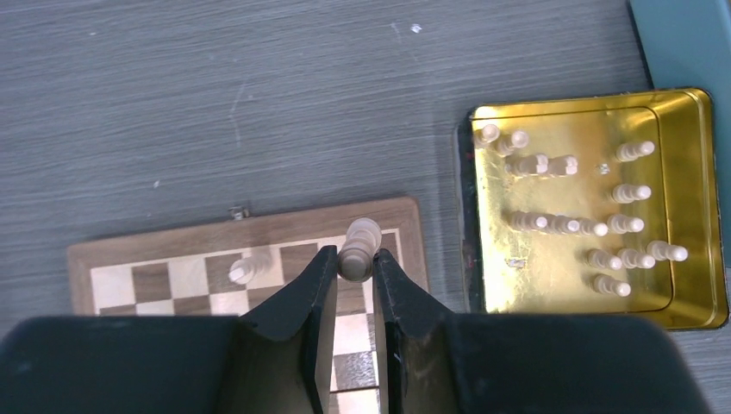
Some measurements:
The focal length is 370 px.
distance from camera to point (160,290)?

29.8 centimetres

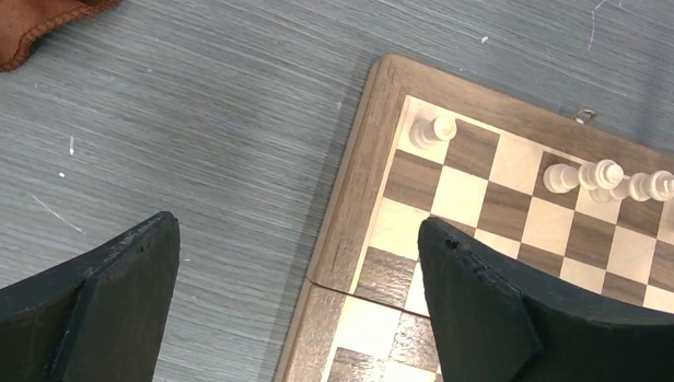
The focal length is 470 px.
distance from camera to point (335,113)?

29.9 centimetres

